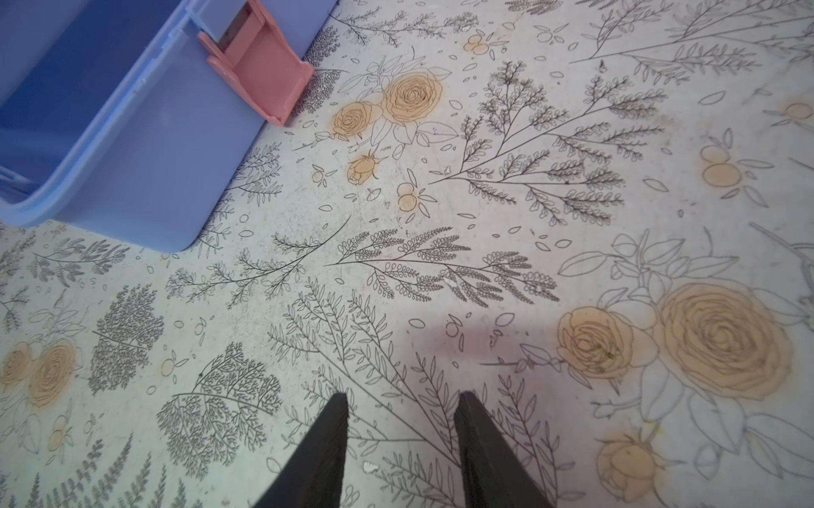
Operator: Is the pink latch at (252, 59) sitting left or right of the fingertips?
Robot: Left
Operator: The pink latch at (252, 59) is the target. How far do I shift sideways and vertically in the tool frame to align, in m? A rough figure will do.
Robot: Left 0.09 m, up 0.11 m
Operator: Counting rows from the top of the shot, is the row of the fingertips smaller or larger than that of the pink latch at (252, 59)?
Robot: Larger
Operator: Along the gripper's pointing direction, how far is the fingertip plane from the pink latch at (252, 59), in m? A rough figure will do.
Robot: Approximately 0.14 m
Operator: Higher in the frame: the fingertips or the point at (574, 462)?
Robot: The fingertips
